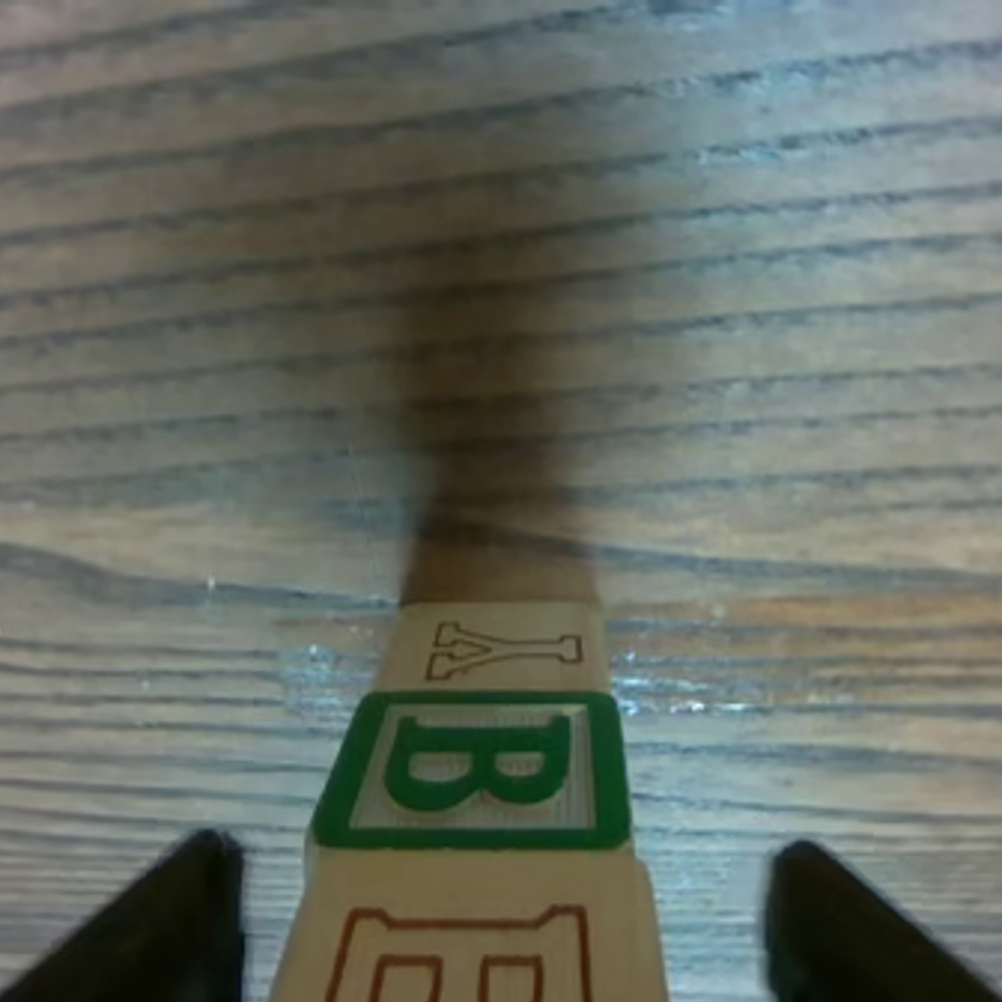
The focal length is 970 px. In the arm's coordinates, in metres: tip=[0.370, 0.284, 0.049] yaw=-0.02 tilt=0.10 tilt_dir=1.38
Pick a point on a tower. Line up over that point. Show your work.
Tower: pixel (472, 866)
Spot straight below the gripper: (526, 650)
Error right in the picture ≈ -0.005 m
Error up in the picture ≈ 0.012 m (measured in the arm's xy plane; from this camera angle, the point appears below the landing spot)
Picture right, in the arm's axes = (cos(yaw), sin(yaw)) = (cos(-0.02), sin(-0.02)) = (1.000, -0.020)
Picture up, in the arm's axes = (-sin(yaw), cos(yaw)) = (0.020, 1.000)
Move = error right * picture right + error up * picture up = -0.005 * (1.000, -0.020) + 0.012 * (0.020, 1.000) = (-0.005, 0.012) m
Goal = tip + move = (0.370, 0.284) + (-0.005, 0.012) = (0.365, 0.296) m
Distance to move = sqrt((-0.005)^2 + 0.012^2) = 0.013 m
Already lined up (within 0.02 m)? 0.013 < 0.02, so yes
